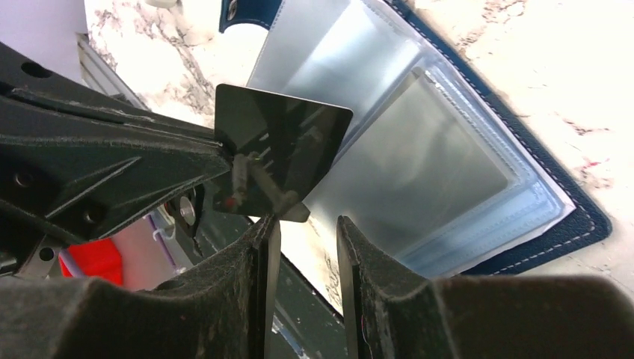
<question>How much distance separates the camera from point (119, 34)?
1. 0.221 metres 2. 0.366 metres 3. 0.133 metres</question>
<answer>2. 0.366 metres</answer>
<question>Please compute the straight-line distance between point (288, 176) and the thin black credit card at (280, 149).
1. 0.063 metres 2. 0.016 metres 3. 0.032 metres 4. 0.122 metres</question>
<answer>2. 0.016 metres</answer>
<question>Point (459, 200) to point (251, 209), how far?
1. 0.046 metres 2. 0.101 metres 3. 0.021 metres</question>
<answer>2. 0.101 metres</answer>
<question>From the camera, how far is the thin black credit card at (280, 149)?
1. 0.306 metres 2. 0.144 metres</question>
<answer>2. 0.144 metres</answer>
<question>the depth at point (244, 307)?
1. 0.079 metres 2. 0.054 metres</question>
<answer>1. 0.079 metres</answer>
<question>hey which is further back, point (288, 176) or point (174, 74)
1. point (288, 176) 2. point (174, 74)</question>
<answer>2. point (174, 74)</answer>
